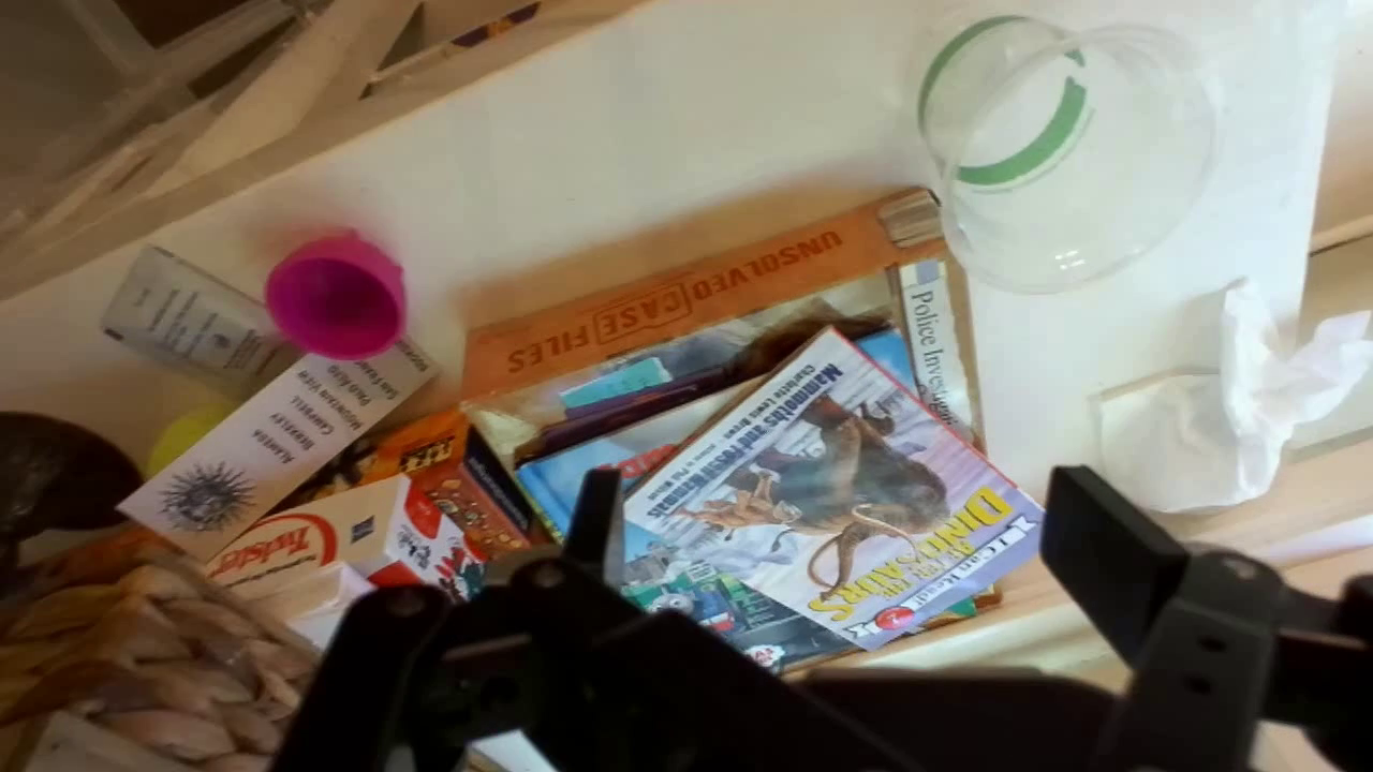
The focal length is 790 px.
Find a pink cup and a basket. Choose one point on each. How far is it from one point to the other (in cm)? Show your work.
Pink cup: pixel (336, 296), depth ≈ 38.4 cm
Basket: pixel (162, 671), depth ≈ 30.1 cm
Difference across the image ≈ 15.6 cm
Depth difference = 38.4 − 30.1 = 8.3 cm
Straight-line distance = √(difference across the image² + depth difference²) = √(15.6² + 8.3²) = 17.7 cm
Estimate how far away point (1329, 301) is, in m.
0.536
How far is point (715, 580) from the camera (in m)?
0.477
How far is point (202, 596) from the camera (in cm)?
33.2
